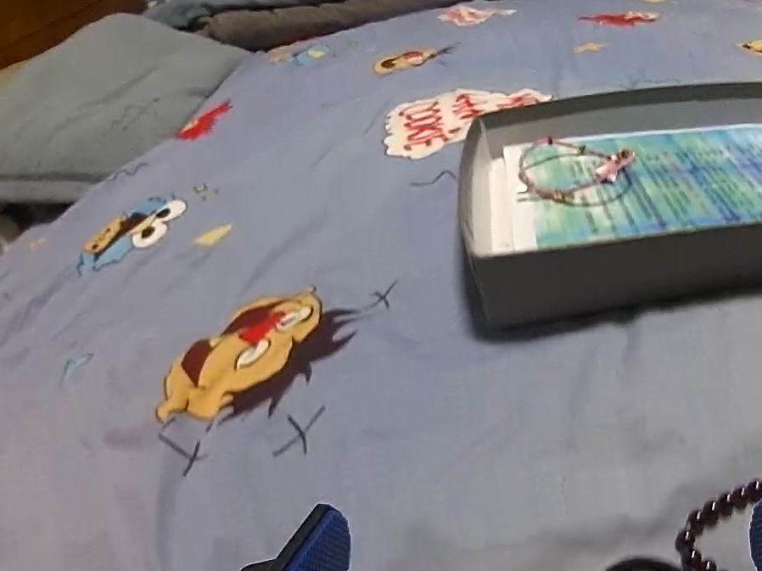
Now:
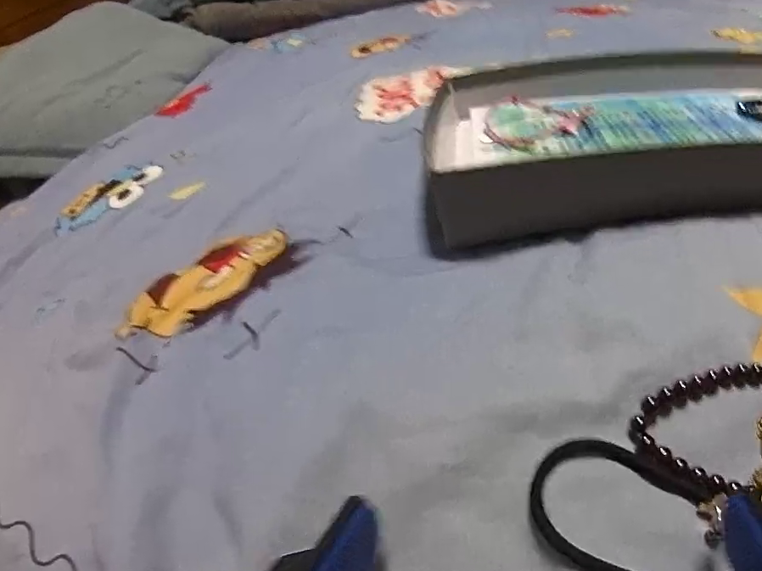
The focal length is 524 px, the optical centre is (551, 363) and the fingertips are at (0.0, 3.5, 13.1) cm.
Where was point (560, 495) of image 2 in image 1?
out of view
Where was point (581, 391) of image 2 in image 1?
[633, 508]
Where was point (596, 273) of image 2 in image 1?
[643, 369]
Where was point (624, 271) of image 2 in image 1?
[672, 367]
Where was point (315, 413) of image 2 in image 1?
[373, 530]
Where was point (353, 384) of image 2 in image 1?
[407, 499]
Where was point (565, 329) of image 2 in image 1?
[615, 438]
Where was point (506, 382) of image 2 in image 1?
[559, 499]
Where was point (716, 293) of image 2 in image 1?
out of view
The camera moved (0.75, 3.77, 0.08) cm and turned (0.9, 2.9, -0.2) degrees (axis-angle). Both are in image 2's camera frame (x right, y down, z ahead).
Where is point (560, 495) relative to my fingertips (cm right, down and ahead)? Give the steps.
Match in image 1: out of view, so can't triangulate
Depth ≈ 13.4 cm
Right of the camera = (x - centre x) * depth / focal length = (560 - 551) * 13.4 / 524 = 0.2 cm
Down from the camera = (y - centre y) * depth / focal length = (495 - 363) * 13.4 / 524 = 3.4 cm
Offset = (right, down, depth) - fingertips = (0.2, 3.4, 13.4) - (0.0, 3.5, 13.1) = (0.2, -0.1, 0.3) cm
Would closing now pinch that exact spot? yes
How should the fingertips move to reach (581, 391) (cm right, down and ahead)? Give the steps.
Match in image 1: (633, 508)
Lens distortion: small
Corrected for the turn = (633, 508) rotated by (-0.9, -2.9, 0.2) degrees = (606, 516)
Shift in y = 516 - 391 = 125 px
Pixels from centre = 516 - 363 = 153 px
Depth = (focal length * move down - pixels from centre * move ahead) / shift = (524 * 3.77 - 153 * 0.08) / 125 = (1975.48 - 12.24) / 125 = 1963.24 / 125 = 15.7 cm
Right of the camera = (x - centre x) * depth / focal length = (581 - 551) * 15.7 / 524 = 0.9 cm
Down from the camera = (y - centre y) * depth / focal length = (391 - 363) * 15.7 / 524 = 0.8 cm
Offset = (right, down, depth) - fingertips = (0.9, 0.8, 15.7) - (0.0, 3.5, 13.1) = (0.9, -2.7, 2.6) cm
Would closing now pinch that exact spot? no
